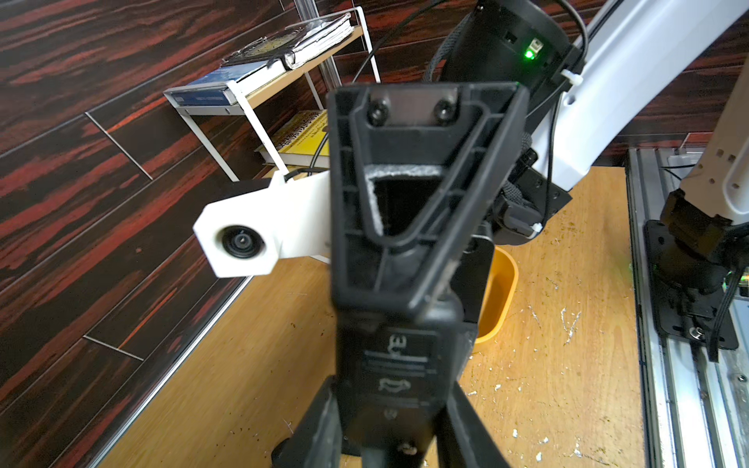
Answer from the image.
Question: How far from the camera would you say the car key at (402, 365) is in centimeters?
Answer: 7.0

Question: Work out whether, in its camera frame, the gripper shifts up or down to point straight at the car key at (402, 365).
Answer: up

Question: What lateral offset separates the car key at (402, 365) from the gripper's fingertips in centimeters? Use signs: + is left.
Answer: -0.5

